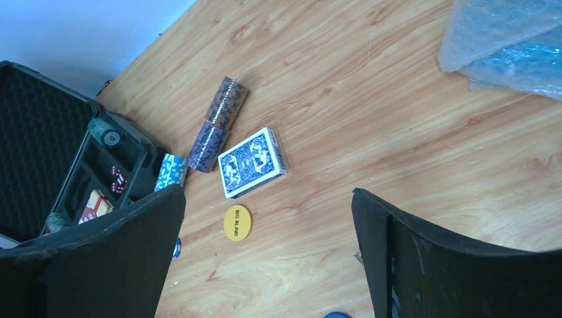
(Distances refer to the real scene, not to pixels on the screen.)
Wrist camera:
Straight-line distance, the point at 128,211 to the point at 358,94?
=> Estimated: 28.8 cm.
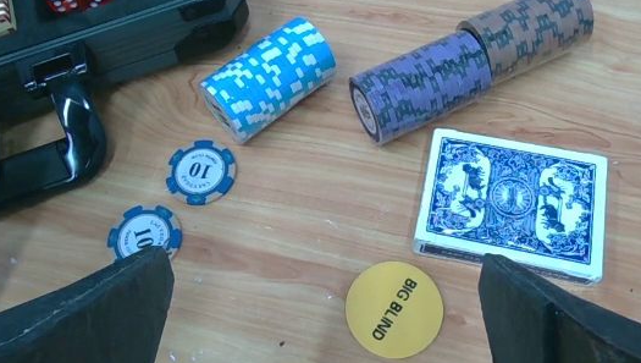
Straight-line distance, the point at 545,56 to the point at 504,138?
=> Estimated: 5.2 cm.
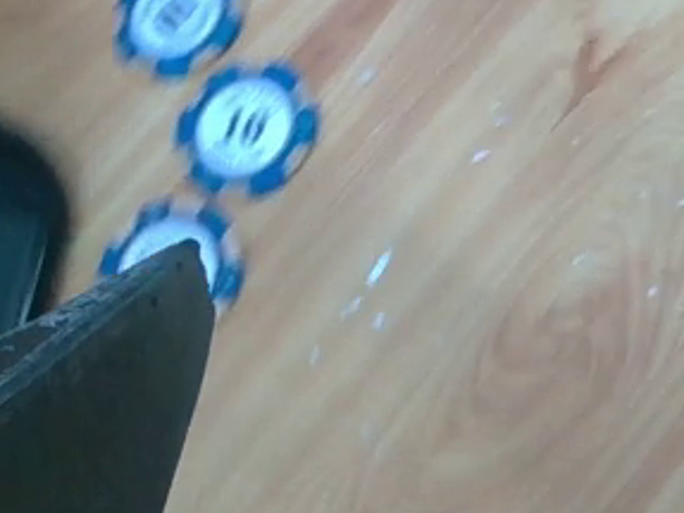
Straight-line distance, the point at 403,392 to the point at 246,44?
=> Estimated: 10.9 cm.
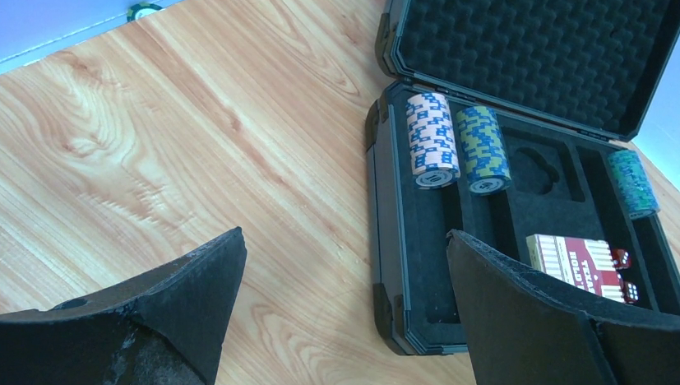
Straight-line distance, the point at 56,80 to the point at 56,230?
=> Estimated: 10.6 cm.
